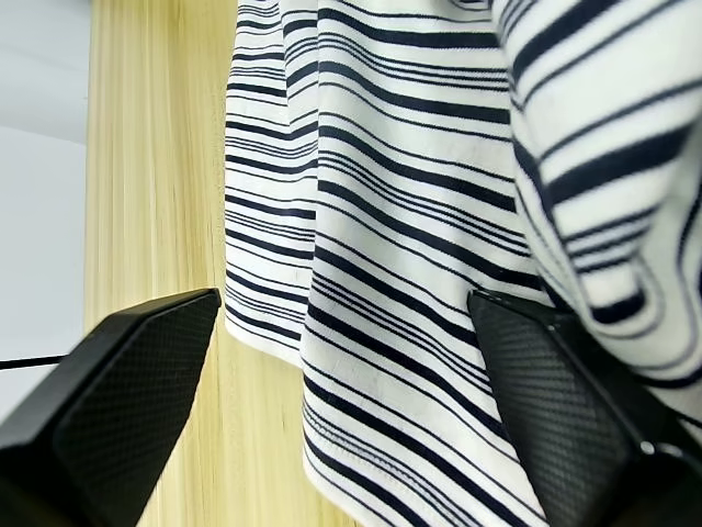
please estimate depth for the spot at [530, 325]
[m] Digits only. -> 0.067
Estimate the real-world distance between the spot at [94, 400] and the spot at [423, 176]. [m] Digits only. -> 0.095
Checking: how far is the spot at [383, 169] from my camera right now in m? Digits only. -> 0.108
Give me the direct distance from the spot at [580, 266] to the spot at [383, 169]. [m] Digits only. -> 0.066
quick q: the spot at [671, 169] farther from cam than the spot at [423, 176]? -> no
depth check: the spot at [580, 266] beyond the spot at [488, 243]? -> no
